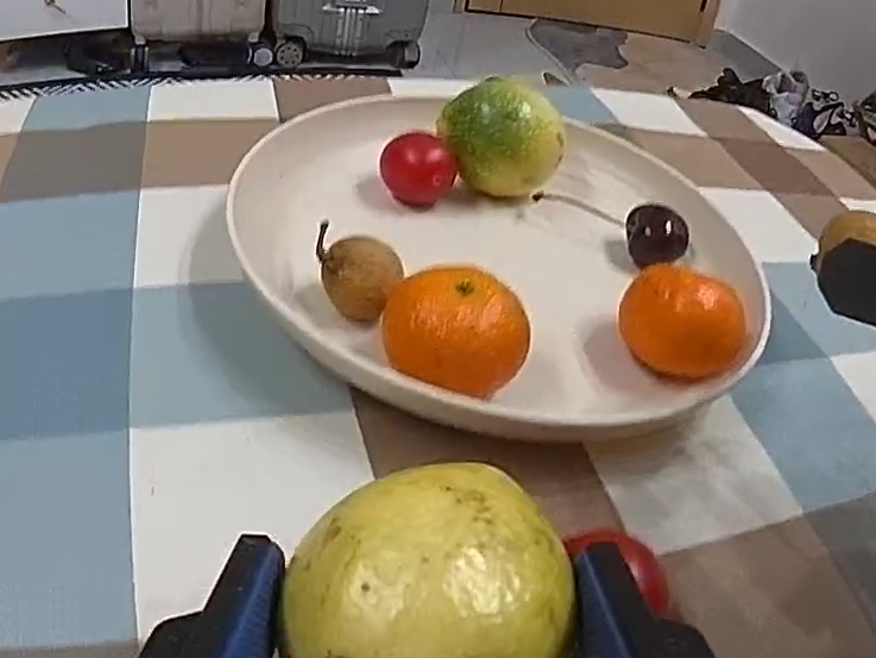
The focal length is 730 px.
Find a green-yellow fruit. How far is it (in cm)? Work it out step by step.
Pixel: (504, 139)
Edge pixels: (478, 83), (535, 193)
Size in pixels = √((535 − 478)² + (193 − 83)²) = 124 px
Physical size ≈ 5.8 cm
Distance from the camera = focal length × physical size / size in pixels = 730 × 5.8 / 124 = 34.1 cm
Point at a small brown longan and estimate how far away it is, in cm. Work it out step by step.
Pixel: (359, 279)
Edge pixels: (340, 314), (366, 236)
Size in pixels = √((366 − 340)² + (314 − 236)²) = 82 px
Physical size ≈ 2.9 cm
Distance from the camera = focal length × physical size / size in pixels = 730 × 2.9 / 82 = 25.8 cm
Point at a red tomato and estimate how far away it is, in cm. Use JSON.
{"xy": [418, 169], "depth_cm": 31.7}
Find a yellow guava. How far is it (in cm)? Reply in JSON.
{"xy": [427, 615], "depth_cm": 9.6}
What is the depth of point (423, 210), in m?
0.332
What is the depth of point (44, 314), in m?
0.252
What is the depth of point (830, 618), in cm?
20.9
